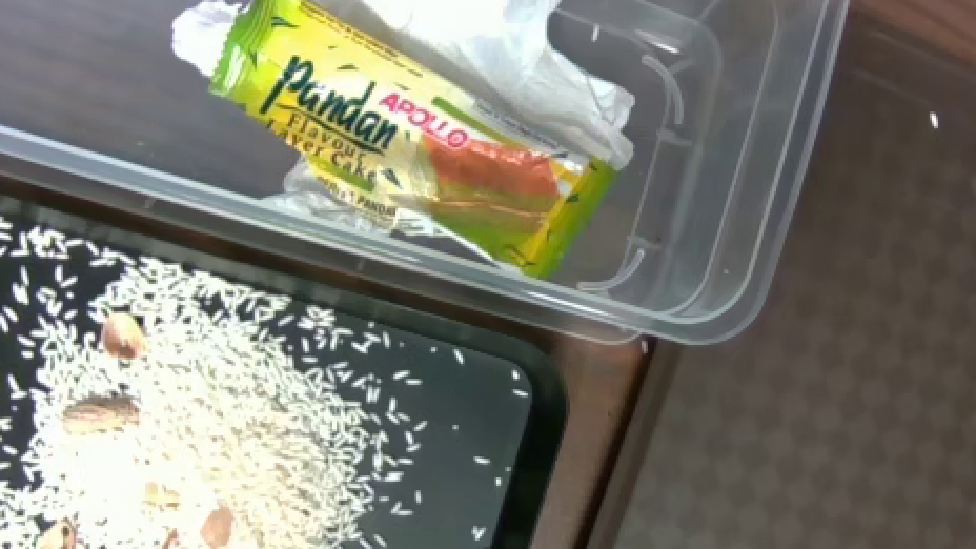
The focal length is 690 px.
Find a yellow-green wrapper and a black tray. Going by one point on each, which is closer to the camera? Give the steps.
Yellow-green wrapper: pixel (411, 148), depth ~ 24.7 cm
Black tray: pixel (495, 421), depth ~ 28.9 cm
Comparison: 24.7 < 28.9
Closer: yellow-green wrapper
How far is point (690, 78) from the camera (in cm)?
28.6
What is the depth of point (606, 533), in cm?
29.6
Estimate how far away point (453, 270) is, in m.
0.239
